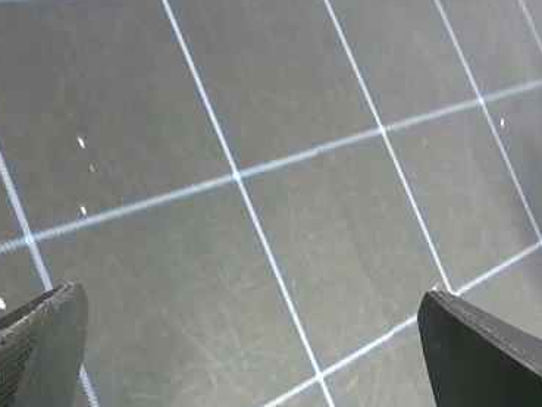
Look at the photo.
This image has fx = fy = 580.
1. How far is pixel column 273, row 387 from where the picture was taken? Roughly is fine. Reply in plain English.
0.27 m from the camera.
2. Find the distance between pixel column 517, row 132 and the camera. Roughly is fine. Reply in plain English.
Estimated at 0.42 m.
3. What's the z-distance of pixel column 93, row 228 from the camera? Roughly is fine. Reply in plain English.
Estimated at 0.25 m.
